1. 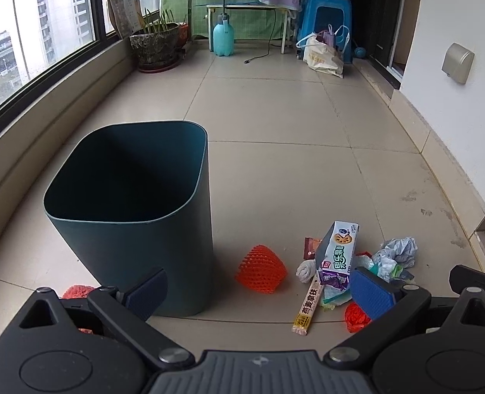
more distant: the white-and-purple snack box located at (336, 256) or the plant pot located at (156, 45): the plant pot
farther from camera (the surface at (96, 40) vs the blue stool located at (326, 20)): the blue stool located at (326, 20)
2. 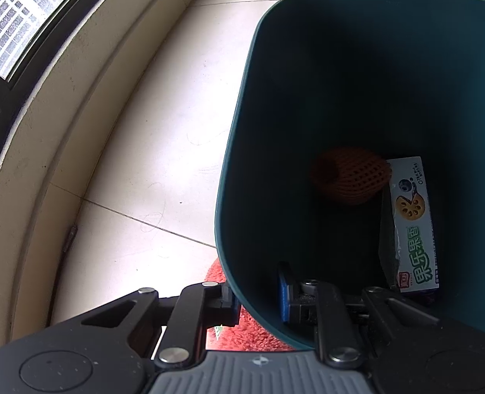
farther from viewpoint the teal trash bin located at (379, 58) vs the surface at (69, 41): the surface at (69, 41)
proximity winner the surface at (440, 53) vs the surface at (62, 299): the surface at (440, 53)
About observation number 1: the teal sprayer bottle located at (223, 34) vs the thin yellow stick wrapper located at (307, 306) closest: the thin yellow stick wrapper
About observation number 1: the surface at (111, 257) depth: 36 cm
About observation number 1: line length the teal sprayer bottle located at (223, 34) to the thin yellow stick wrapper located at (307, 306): 160 cm
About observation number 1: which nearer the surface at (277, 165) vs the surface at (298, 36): the surface at (277, 165)
